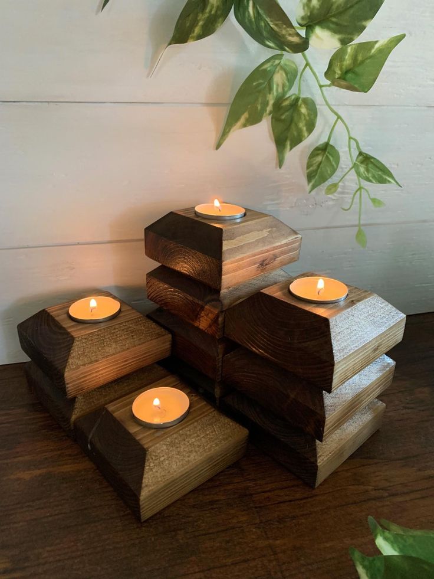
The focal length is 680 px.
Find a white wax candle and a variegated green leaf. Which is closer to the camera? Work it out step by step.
White wax candle: at (318, 290), depth ≈ 45.3 cm
Variegated green leaf: at (259, 94), depth ≈ 50.1 cm
Depths: 45.3 < 50.1
Answer: white wax candle
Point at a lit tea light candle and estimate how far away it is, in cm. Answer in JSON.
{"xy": [160, 407], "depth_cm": 44.6}
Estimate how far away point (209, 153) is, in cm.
52.2
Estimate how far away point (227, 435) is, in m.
0.434
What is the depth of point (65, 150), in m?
0.489
